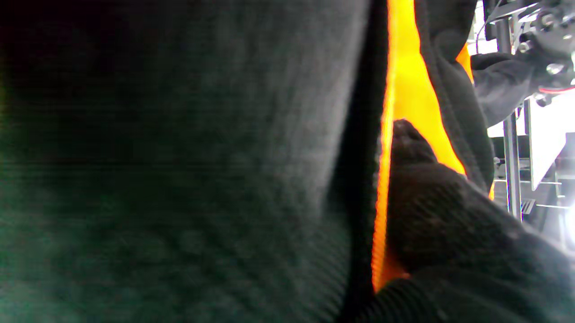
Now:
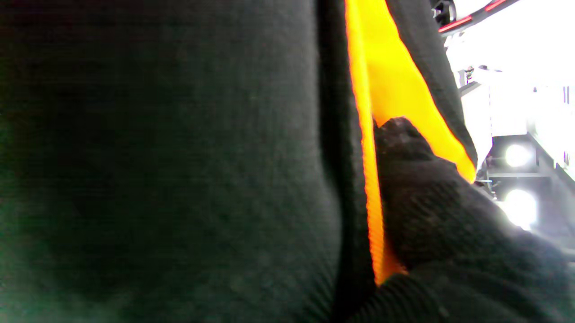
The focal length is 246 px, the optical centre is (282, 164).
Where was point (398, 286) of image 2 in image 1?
on the gripper
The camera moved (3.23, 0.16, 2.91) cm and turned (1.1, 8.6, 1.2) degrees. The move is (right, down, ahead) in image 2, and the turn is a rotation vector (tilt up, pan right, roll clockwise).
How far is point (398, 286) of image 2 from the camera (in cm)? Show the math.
In image 1: it moves with the camera, so can't triangulate
Depth ≈ 5.3 cm
